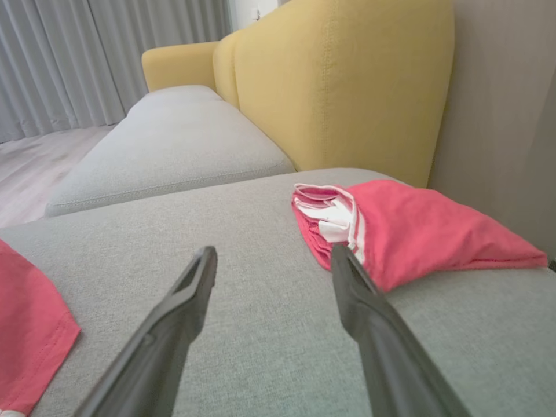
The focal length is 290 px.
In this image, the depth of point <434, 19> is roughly 547 millimetres.
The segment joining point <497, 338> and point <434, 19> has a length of 581 millimetres.
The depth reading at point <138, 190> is 581 millimetres.
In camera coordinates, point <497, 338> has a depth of 192 millimetres.
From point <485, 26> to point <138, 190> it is 735 millimetres.
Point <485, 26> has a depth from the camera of 541 millimetres.
